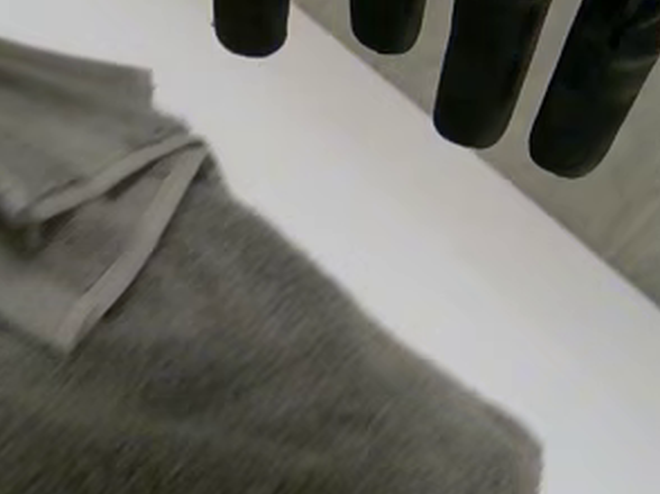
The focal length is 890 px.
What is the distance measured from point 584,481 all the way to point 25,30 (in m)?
0.385

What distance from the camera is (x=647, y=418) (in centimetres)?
49.9

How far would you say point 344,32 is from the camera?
77.5 centimetres

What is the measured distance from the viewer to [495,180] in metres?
0.684

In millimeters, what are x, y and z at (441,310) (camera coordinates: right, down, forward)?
(58, 35, 481)

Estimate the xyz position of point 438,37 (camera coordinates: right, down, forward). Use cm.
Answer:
(8.1, -16.0, 72.3)

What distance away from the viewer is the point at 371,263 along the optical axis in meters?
0.485

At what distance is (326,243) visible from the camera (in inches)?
18.78

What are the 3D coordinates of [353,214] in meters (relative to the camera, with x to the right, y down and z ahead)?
(0.012, -0.018, 0.522)

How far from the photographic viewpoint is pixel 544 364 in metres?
0.490

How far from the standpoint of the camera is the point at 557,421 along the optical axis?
0.448 metres

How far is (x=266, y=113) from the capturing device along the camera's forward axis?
578 mm

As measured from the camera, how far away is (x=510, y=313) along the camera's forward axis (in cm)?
51.9
